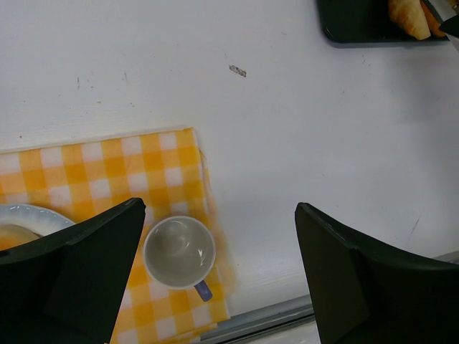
Measure how far the cup is from the gripper's fingertips. In centimetres, please. 24.3 centimeters
